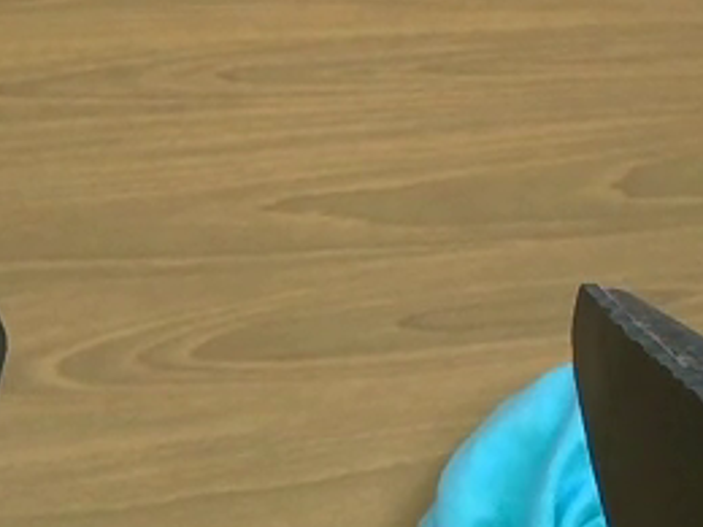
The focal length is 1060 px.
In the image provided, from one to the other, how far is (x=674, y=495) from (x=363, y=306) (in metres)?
0.38

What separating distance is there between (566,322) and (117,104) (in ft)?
0.82

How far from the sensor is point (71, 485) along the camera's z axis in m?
0.41

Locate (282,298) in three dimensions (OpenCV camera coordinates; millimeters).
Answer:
(-31, 15, 482)

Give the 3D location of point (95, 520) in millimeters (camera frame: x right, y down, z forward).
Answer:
(-97, 97, 405)

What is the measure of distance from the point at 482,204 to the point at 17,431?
252mm

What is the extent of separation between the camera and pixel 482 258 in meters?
0.52

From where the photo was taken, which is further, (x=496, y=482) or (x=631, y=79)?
(x=631, y=79)

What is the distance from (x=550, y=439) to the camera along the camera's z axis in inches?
16.23

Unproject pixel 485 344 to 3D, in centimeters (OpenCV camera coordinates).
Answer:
(6.1, 3.6, 48.9)

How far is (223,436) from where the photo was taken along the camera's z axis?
43.6 centimetres

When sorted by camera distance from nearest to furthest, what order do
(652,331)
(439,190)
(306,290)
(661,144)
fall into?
(652,331)
(306,290)
(439,190)
(661,144)

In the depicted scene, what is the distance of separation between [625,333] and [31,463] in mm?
333

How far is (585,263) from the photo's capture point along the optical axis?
529 mm

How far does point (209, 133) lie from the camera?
53.4cm

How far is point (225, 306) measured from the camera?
18.67 inches

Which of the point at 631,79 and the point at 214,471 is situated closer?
the point at 214,471

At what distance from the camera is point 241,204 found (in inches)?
20.12

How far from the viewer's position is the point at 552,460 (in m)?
0.39

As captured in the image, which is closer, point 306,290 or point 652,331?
point 652,331

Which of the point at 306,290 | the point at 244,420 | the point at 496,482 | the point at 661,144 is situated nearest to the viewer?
the point at 496,482

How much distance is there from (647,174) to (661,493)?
0.48 m

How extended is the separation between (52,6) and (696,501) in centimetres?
53.1
